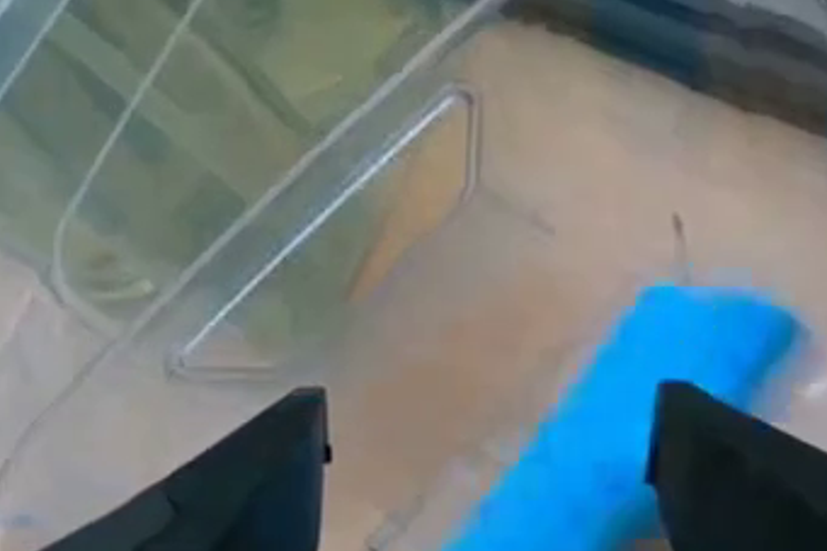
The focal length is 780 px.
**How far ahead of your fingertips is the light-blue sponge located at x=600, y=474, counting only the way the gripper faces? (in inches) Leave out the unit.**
2.2

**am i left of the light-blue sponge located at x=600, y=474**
Yes

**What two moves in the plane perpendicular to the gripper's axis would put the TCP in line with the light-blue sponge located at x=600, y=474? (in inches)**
1.3 right and 1.9 down

